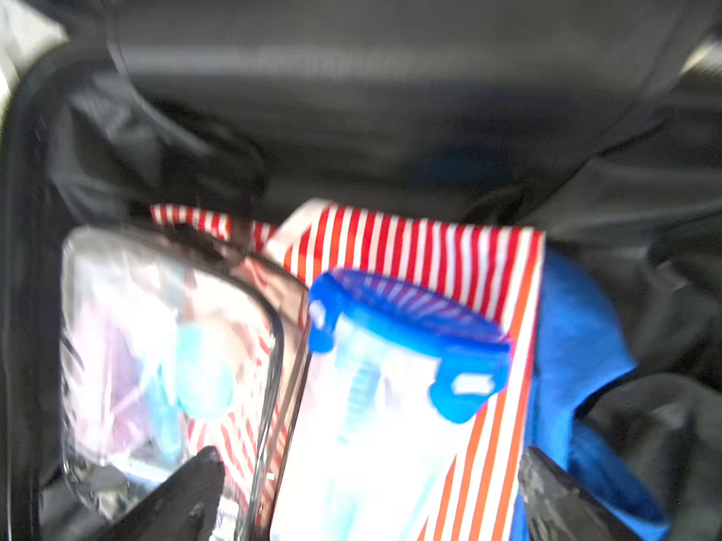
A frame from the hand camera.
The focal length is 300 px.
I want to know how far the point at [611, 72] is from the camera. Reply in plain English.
It's 95mm away.

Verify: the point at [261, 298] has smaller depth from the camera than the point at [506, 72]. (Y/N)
N.

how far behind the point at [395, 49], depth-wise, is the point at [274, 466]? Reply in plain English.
by 78mm

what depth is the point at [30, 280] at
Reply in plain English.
The depth is 193mm.

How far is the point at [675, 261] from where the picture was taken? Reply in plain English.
Around 134mm.

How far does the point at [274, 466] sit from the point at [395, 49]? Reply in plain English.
Best guess: 218mm.

